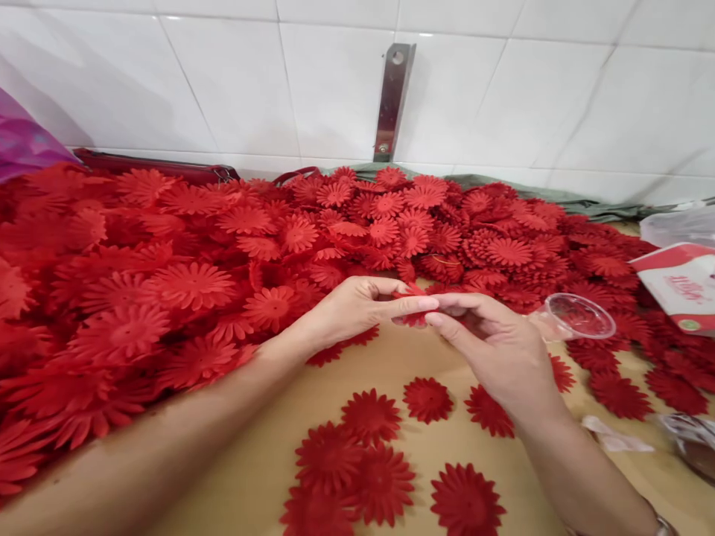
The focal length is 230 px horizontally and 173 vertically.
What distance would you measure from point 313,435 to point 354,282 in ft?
0.623

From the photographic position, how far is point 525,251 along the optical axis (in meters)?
0.328

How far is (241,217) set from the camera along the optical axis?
29.1 cm

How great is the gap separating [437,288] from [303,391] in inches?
9.61

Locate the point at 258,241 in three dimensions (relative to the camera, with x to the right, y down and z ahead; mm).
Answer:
(-117, -41, 281)

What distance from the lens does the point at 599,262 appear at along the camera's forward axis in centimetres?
33.6

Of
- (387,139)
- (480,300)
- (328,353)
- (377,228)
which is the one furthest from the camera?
(387,139)

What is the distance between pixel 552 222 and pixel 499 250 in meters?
0.131

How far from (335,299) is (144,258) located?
0.189 meters

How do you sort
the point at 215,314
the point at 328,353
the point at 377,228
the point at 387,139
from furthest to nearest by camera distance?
the point at 387,139 → the point at 377,228 → the point at 328,353 → the point at 215,314

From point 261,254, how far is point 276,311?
0.093 m

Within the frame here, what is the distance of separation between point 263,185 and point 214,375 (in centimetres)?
41.8

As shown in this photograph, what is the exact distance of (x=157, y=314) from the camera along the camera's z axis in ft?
0.647

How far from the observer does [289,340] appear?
197 millimetres

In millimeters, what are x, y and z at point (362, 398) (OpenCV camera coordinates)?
(5, 180, 238)

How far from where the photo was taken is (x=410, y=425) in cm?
22.4

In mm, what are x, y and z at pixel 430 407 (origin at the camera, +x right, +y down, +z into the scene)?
(73, 183, 225)

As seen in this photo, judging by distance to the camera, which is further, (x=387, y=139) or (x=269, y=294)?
(x=387, y=139)

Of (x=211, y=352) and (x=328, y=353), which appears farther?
(x=328, y=353)

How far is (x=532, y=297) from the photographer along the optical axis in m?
0.312

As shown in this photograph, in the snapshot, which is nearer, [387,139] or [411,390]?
[411,390]

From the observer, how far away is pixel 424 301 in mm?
201

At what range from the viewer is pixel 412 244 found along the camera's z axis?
0.328 meters
